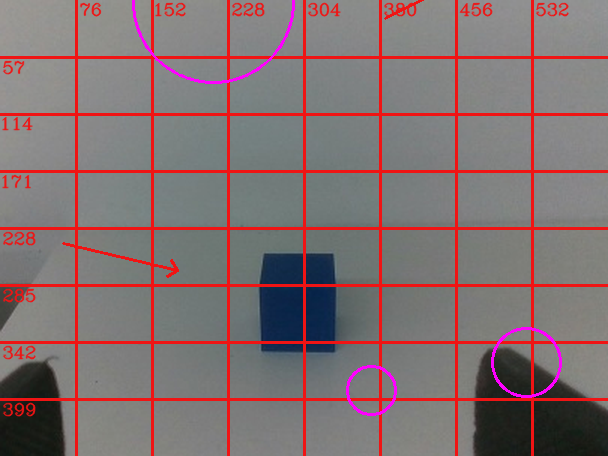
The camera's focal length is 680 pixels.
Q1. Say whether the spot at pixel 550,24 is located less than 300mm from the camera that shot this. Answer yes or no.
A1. no

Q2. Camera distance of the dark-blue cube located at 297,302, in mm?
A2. Its depth is about 437mm.

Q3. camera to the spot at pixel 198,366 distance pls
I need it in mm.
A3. Somewhere near 439mm.

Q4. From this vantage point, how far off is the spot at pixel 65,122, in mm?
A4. It's roughly 584mm from the lens.

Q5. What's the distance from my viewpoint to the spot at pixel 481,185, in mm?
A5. Somewhere near 626mm.

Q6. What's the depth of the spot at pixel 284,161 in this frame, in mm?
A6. About 607mm.

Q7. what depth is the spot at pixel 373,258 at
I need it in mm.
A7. Its depth is about 579mm.

